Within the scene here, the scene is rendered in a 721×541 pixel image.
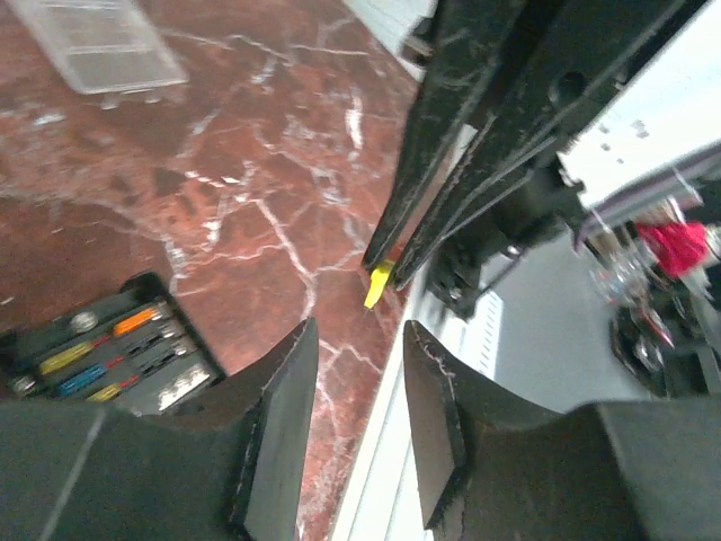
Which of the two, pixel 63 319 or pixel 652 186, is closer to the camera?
pixel 63 319

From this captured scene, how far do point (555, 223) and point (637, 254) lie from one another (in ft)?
1.446

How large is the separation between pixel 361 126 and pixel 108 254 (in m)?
0.317

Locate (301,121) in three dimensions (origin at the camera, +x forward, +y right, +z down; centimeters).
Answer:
(43.4, -6.0, -14.9)

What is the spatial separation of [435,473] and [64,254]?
0.820 feet

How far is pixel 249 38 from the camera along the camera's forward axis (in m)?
0.435

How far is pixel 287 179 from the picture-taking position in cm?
38.8

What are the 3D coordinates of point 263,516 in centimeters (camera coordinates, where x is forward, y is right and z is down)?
(7.4, -1.7, 4.1)

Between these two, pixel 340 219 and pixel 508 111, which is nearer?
pixel 508 111

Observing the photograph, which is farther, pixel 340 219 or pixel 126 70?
pixel 340 219

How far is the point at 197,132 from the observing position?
0.347 m

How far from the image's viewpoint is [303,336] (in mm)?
126

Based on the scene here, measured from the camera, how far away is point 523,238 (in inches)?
17.05

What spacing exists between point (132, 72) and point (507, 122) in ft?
0.951

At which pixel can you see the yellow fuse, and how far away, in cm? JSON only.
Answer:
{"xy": [379, 284], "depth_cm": 14.9}

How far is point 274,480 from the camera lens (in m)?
0.082

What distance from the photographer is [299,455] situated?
0.113 metres

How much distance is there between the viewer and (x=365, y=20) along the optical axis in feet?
2.015

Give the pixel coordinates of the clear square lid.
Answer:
(101,45)
